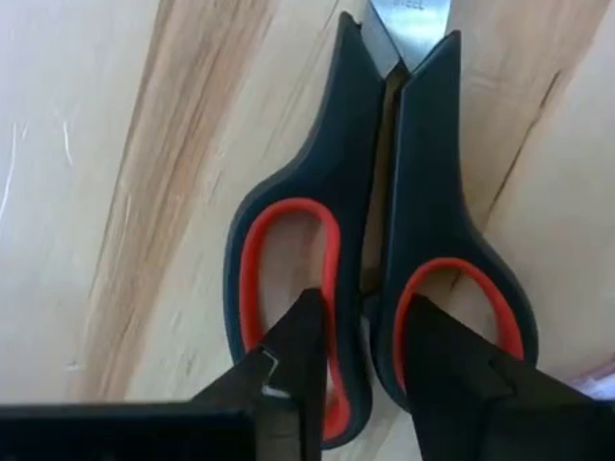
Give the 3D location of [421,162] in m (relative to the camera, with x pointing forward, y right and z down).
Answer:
(0.087, 0.023, -0.014)

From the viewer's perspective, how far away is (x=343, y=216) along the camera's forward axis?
0.09 meters

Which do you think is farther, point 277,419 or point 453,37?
point 453,37

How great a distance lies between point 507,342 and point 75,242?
10.4 cm

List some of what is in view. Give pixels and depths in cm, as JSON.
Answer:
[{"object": "scissors", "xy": [421, 189], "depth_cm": 8.8}]

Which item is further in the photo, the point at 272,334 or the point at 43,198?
the point at 43,198

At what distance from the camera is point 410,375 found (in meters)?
0.09

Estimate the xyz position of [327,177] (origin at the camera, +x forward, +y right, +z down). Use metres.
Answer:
(0.092, 0.004, -0.011)

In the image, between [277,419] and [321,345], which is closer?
[277,419]

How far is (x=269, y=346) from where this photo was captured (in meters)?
0.07

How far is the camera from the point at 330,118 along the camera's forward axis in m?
0.09

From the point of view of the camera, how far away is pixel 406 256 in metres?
0.09

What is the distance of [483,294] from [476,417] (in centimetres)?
4.3

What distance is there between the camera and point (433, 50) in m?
0.08

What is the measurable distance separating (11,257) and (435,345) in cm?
10.2

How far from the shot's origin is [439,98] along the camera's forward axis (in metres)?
0.09

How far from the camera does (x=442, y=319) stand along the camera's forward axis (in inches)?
3.36

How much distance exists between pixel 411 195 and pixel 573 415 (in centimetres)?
5.4
